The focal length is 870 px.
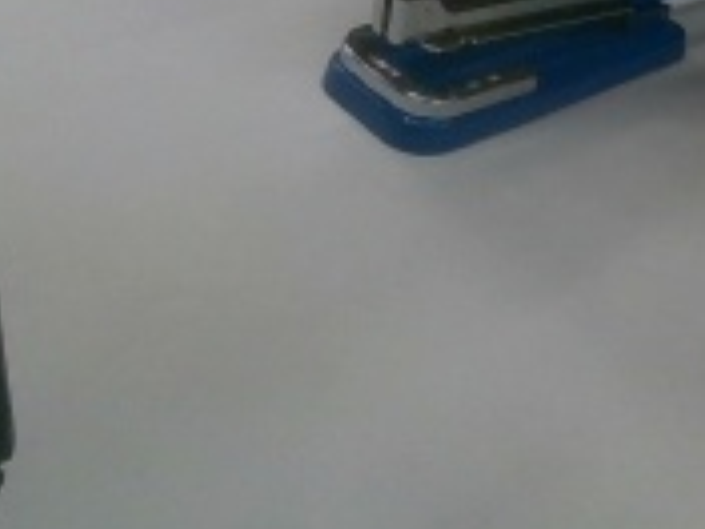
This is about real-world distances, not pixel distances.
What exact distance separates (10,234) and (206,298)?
57mm

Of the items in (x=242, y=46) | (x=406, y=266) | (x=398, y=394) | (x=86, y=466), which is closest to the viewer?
(x=86, y=466)

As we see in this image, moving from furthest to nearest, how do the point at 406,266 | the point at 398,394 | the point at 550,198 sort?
the point at 550,198, the point at 406,266, the point at 398,394

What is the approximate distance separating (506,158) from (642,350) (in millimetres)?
80

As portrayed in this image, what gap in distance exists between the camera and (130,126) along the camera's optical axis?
265 millimetres

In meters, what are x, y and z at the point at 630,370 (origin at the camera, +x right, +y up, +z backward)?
(0.066, -0.025, -0.209)

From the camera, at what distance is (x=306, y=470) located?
18.0 cm

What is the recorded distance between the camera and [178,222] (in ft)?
0.768

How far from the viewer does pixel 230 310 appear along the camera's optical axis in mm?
212

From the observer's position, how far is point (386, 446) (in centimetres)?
18.7

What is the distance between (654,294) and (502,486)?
0.077m

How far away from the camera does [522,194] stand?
25.6 cm

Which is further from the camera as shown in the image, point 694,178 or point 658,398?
point 694,178

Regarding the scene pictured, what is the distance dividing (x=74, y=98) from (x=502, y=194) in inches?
5.45

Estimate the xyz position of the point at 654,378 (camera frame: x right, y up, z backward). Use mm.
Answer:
(71, -27, -207)

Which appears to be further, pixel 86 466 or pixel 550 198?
pixel 550 198

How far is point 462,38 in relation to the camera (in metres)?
0.271

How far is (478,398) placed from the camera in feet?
0.651

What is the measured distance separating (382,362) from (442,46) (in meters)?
0.111

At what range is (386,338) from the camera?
0.210 m

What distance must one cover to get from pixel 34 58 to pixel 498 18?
15.6cm

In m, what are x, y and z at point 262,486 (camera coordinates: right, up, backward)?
(-0.018, -0.045, -0.177)

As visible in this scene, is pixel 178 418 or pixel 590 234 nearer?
pixel 178 418
